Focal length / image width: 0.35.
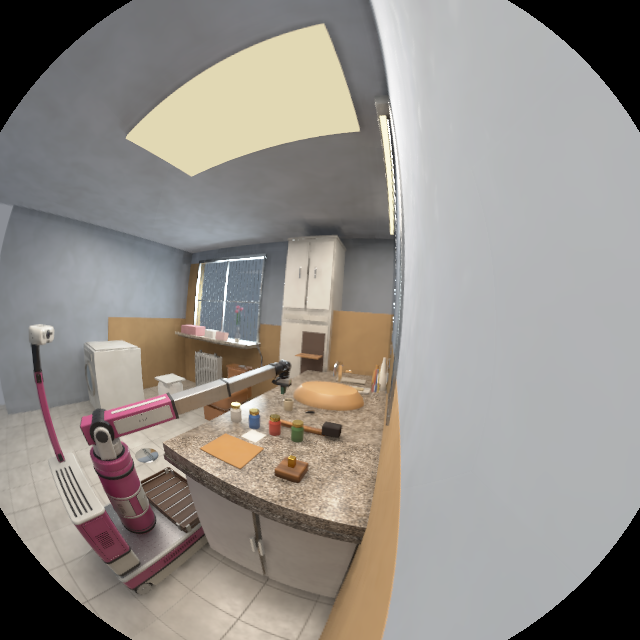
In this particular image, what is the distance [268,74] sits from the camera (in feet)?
1.785

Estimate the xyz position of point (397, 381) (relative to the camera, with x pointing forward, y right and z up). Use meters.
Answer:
(0.550, 0.204, -0.162)

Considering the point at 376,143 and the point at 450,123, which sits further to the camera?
the point at 376,143

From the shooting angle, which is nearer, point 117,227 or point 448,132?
point 448,132

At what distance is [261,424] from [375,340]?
1550mm

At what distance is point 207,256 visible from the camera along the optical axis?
12.276 feet

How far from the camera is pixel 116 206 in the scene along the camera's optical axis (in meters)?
1.568

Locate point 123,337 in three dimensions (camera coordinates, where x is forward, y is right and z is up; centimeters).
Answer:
(257.8, -312.0, -27.8)

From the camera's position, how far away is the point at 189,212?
6.863 ft

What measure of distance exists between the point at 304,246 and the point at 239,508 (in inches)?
94.70

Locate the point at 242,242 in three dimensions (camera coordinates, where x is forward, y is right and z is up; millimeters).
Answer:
(3314, -1251, 1251)

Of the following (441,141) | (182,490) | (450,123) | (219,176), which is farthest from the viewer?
(219,176)

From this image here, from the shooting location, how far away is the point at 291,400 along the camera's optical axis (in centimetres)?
132.4

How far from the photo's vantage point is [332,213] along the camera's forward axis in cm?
219.8

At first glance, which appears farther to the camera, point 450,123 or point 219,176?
point 219,176

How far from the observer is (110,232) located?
212.3 cm

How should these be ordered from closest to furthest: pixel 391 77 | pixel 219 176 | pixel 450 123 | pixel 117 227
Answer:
pixel 450 123, pixel 391 77, pixel 219 176, pixel 117 227

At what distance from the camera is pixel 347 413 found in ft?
4.286

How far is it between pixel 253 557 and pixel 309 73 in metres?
2.246

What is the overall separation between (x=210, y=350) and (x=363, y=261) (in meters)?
2.987

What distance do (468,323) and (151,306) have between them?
4258 millimetres

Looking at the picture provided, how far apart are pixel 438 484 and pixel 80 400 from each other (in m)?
4.049

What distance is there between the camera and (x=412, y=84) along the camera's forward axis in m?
0.129
